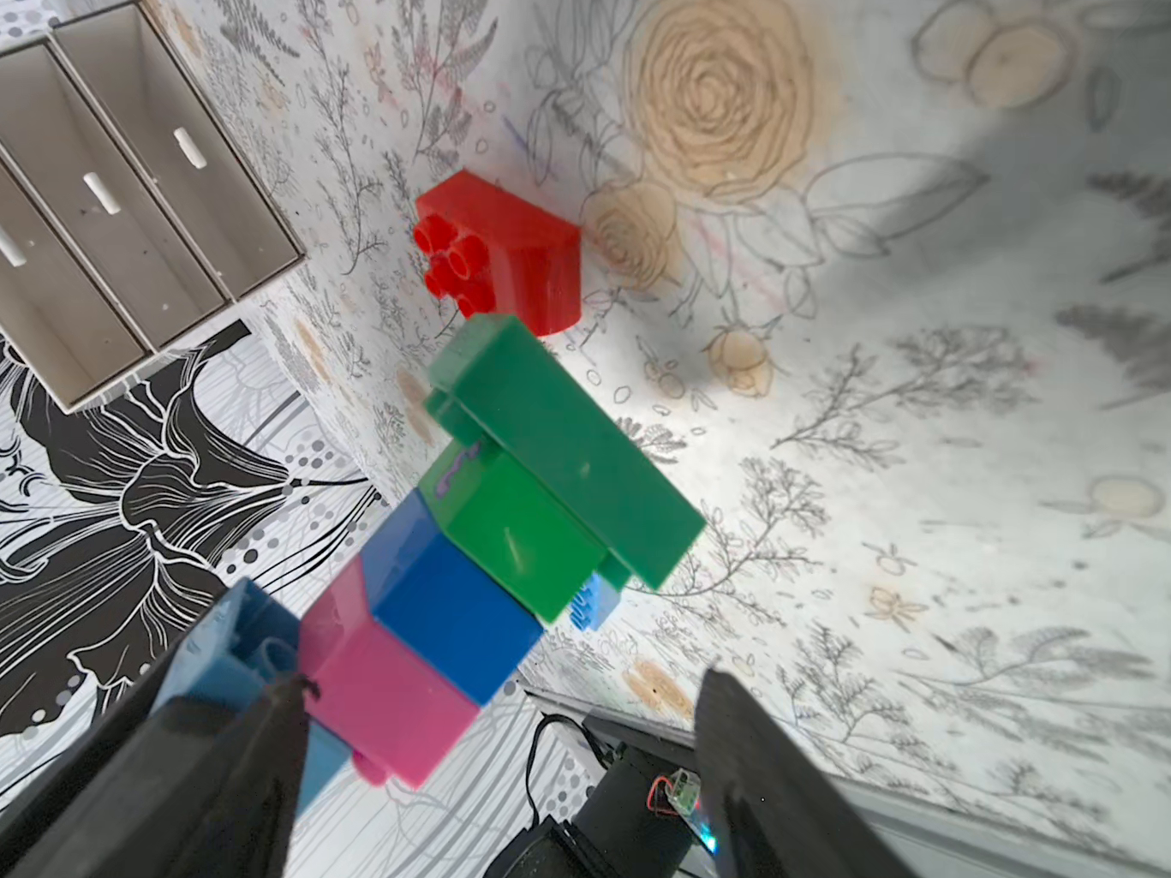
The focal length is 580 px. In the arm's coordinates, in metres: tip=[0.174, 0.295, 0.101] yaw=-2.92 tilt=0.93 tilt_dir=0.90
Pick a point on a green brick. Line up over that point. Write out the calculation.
Green brick: at (494, 510)
Spot straight below the gripper: (792, 379)
Offset right in the image ≈ -0.025 m
Offset up in the image ≈ -0.001 m
Image right, in the arm's axes = (cos(yaw), sin(yaw)) = (cos(-2.92), sin(-2.92)) = (-0.976, -0.220)
Image up, in the arm's axes = (-sin(yaw), cos(yaw)) = (0.220, -0.976)
Move = offset right × image right + offset up × image up = -0.025 × (-0.976, -0.220) + (-0.001) × (0.220, -0.976) = (0.024, 0.006) m
Goal = tip + move = (0.174, 0.295) + (0.024, 0.006) = (0.198, 0.301) m
Length of the move = √(0.024² + 0.006²) = 0.025 m
Lined up to begin with (within 0.02 m)? 0.025 ≥ 0.02, so no
